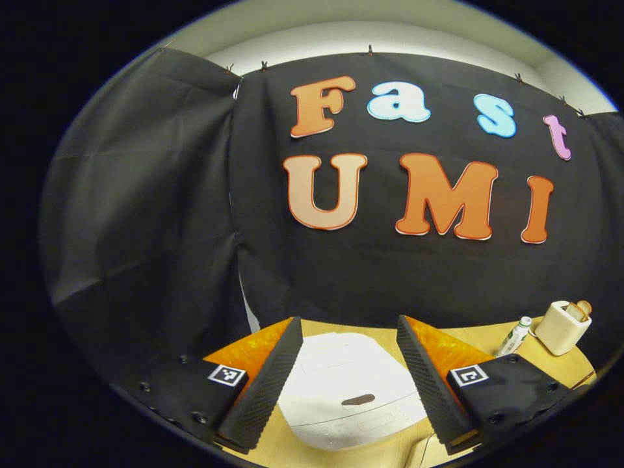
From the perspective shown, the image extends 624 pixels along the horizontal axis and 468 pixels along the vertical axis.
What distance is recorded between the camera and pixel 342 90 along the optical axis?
2.166 ft

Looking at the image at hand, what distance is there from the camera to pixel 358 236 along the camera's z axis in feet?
2.405

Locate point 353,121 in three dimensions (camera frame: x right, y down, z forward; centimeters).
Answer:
(13.6, -48.6, 66.9)

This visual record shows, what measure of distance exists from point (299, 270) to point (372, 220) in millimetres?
389

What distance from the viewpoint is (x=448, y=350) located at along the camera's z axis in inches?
3.13

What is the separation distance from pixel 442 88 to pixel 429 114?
0.620ft

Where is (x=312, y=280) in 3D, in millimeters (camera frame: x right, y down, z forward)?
(0, 218, 842)

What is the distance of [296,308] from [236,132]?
0.968m

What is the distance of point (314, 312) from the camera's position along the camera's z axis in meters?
0.874

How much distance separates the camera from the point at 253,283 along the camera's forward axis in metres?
0.941

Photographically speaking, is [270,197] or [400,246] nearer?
[400,246]

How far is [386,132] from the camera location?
0.631 meters

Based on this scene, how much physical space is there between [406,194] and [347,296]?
0.504m

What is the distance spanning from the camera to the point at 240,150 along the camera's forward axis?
32.98 inches

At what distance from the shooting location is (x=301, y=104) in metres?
0.729

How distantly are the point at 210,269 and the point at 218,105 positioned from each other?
83.5 centimetres

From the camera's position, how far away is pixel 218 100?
2.354 ft

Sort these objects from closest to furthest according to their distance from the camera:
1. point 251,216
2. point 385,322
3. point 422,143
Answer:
1. point 422,143
2. point 385,322
3. point 251,216

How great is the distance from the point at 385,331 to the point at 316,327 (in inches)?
9.89

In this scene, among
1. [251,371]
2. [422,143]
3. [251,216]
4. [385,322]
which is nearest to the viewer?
[251,371]

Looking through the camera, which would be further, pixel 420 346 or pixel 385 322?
pixel 385 322

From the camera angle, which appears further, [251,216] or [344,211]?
[251,216]

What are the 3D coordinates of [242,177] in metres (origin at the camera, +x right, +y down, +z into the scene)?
(-0.314, -0.277, 0.858)
